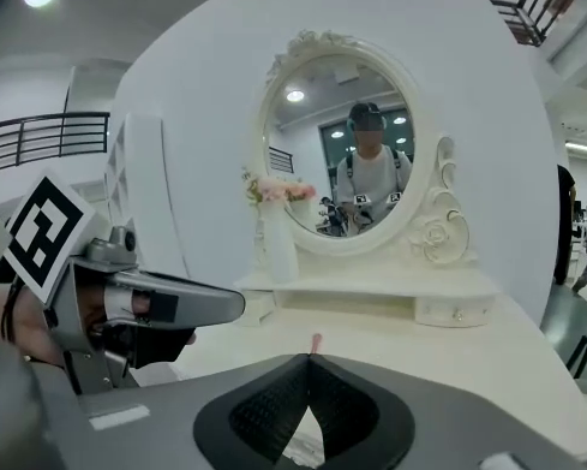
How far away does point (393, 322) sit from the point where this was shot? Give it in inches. 13.6 inches.
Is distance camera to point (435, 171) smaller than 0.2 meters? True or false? False.
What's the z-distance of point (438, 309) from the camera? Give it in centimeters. 28.2 centimeters.
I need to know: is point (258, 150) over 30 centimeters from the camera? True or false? True.
